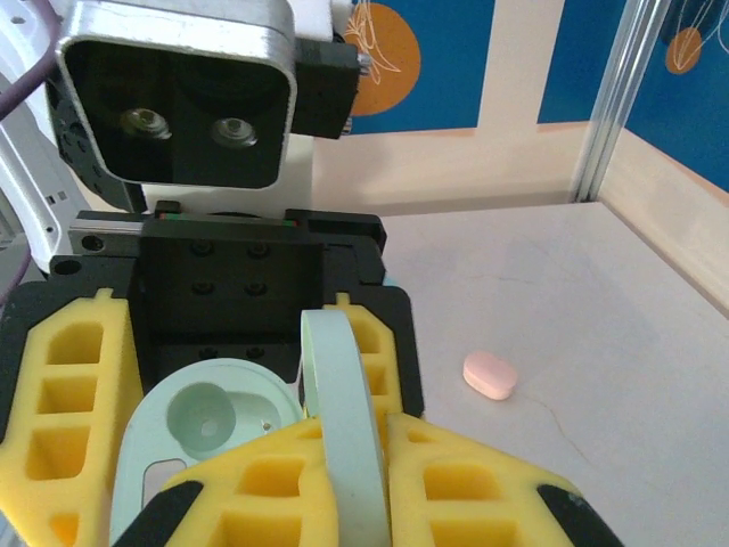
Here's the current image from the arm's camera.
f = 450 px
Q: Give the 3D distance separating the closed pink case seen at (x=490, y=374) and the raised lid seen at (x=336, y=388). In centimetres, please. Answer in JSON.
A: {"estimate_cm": 44.3}
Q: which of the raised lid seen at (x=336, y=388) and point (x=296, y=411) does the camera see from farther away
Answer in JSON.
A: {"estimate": "point (x=296, y=411)"}
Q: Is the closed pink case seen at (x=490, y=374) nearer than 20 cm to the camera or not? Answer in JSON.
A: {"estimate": false}
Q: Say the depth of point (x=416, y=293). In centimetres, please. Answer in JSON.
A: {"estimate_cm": 62.0}
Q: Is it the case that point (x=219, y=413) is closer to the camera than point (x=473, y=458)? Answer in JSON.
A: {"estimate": false}
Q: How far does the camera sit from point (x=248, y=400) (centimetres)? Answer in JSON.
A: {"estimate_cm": 10.3}
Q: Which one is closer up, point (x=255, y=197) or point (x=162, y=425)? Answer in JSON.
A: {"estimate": "point (x=162, y=425)"}
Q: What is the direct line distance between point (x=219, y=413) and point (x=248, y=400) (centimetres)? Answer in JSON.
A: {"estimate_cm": 0.7}
